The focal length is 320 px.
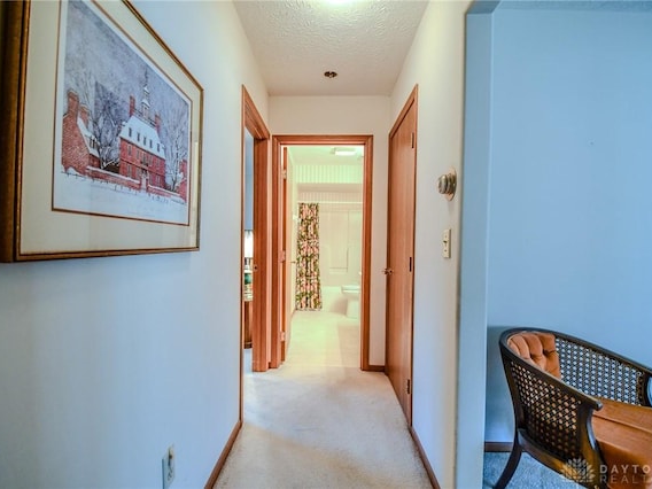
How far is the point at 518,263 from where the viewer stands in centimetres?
188

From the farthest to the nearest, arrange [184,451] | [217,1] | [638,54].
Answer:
[638,54], [217,1], [184,451]

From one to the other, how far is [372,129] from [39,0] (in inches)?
99.9

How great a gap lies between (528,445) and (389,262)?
5.24ft

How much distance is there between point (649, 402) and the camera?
5.20 feet

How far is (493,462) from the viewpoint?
1806mm

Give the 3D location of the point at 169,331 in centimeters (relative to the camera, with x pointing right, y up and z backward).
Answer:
(-55, -31, -113)

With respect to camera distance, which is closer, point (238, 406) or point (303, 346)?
point (238, 406)

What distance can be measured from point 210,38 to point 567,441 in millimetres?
2266

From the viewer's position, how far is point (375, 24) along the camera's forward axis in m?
1.88

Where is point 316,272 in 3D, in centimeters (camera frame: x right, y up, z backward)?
(-17, -47, -542)

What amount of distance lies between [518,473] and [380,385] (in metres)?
1.11

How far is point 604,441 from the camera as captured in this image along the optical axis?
4.16ft

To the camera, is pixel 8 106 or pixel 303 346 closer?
pixel 8 106

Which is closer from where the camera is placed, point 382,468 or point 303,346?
point 382,468

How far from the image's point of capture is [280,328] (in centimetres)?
300

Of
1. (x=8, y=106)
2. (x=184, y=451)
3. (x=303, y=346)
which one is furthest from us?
(x=303, y=346)

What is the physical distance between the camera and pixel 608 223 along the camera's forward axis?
6.12 ft

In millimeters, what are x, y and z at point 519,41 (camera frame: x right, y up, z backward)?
(1100, 1155, -1866)

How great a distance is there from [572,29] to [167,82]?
85.9 inches

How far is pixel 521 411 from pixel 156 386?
154 cm

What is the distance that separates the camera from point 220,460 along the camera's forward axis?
1.64 m

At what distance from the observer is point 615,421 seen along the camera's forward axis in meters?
1.41
